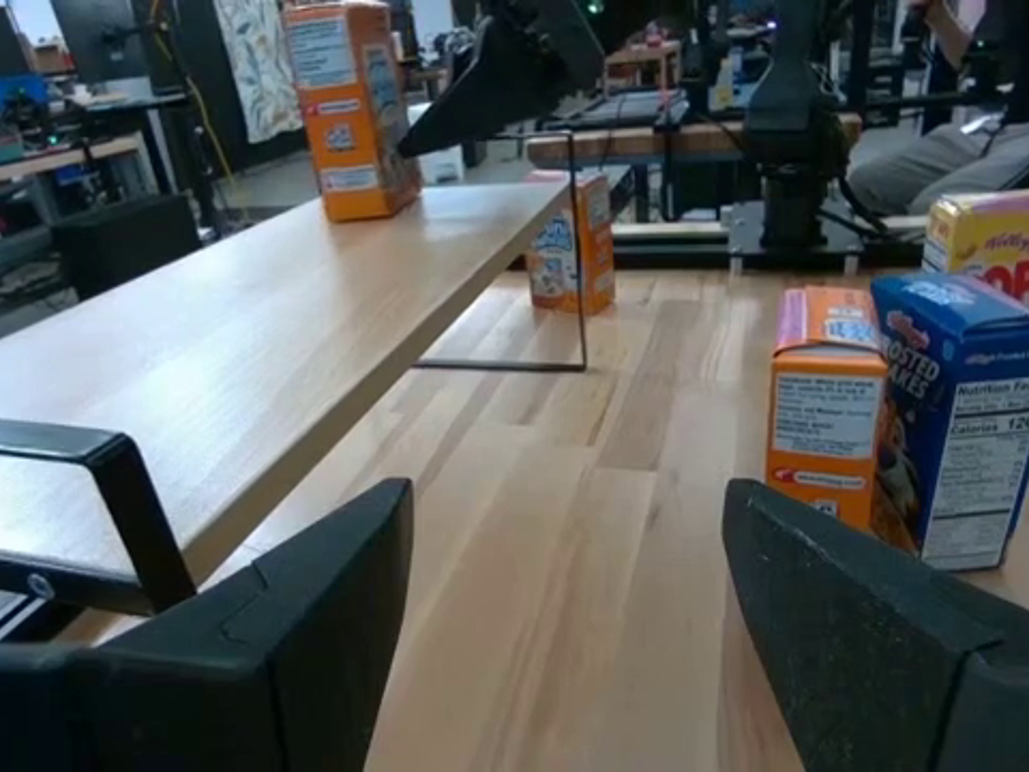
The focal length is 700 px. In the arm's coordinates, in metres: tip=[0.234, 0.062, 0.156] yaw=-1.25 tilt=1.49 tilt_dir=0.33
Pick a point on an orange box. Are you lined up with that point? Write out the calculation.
Orange box: pixel (350, 108)
Where the gripper would land if lowered straight down: below the image
Offset right in the image ≈ -0.102 m
Offset up in the image ≈ 0.345 m
Image right, in the arm's axes = (cos(yaw), sin(yaw)) = (cos(-1.25), sin(-1.25)) = (0.315, -0.949)
Image up, in the arm's axes = (-sin(yaw), cos(yaw)) = (0.949, 0.315)
Move = offset right * image right + offset up * image up = -0.102 * (0.315, -0.949) + 0.345 * (0.949, 0.315) = (0.295, 0.205) m
Goal = tip + move = (0.234, 0.062) + (0.295, 0.205) = (0.529, 0.267) m
Length of the move = sqrt(0.295^2 + 0.205^2) = 0.359 m
Lined up (within 0.02 m)? 0.359 >= 0.02, so no
